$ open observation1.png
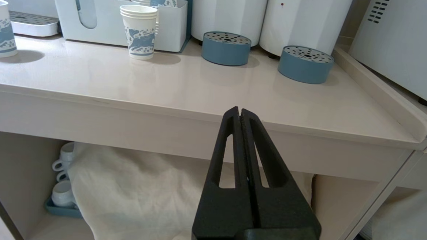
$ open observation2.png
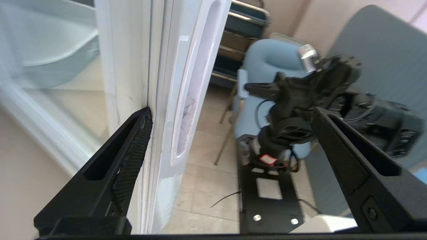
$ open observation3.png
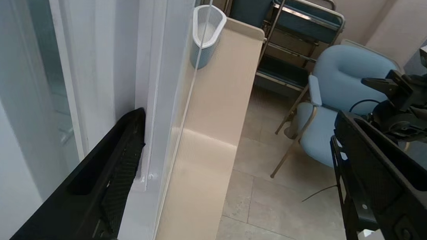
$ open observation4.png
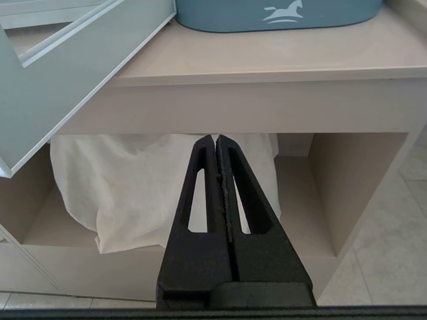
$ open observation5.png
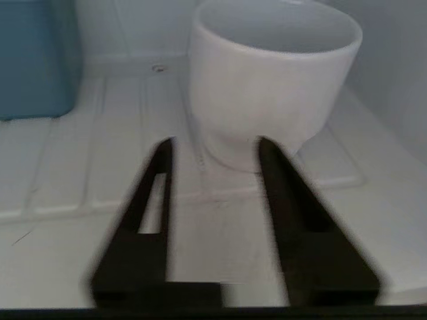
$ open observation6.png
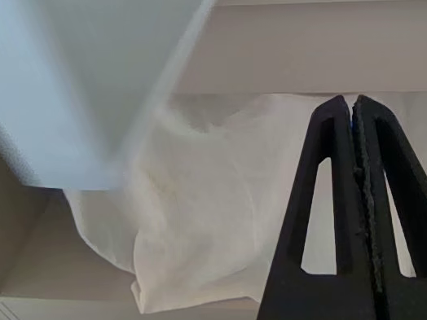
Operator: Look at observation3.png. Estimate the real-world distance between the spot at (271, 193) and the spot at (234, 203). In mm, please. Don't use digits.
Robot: two hundred eighty-five millimetres
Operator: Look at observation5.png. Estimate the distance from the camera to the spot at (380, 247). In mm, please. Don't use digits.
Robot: one hundred forty-six millimetres
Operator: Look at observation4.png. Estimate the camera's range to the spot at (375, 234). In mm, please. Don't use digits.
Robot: one thousand two hundred two millimetres
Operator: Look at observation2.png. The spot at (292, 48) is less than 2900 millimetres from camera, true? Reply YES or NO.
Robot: YES
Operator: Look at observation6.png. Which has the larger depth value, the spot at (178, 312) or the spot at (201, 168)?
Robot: the spot at (178, 312)
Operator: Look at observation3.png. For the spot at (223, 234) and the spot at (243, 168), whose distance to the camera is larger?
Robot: the spot at (243, 168)
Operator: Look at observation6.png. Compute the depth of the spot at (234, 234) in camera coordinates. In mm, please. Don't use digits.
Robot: seven hundred eight millimetres
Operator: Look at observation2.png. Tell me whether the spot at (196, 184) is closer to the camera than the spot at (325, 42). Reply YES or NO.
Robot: YES
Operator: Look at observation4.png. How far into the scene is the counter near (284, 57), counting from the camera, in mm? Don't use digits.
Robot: three hundred seventy-six millimetres
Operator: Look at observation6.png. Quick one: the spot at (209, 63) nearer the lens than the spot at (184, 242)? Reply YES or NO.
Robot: YES
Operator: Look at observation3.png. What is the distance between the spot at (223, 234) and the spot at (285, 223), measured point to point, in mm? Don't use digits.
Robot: four hundred twenty-three millimetres
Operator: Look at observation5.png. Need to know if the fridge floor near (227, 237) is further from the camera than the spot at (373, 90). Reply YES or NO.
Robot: NO
